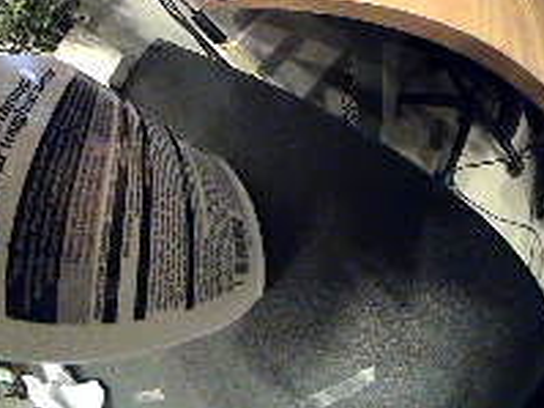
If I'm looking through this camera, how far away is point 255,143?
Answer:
14 cm
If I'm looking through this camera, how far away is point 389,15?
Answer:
13 cm
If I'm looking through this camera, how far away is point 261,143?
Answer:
14 cm
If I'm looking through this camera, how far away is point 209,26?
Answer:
21 cm
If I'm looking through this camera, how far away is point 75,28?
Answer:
17 cm
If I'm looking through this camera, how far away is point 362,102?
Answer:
44 cm
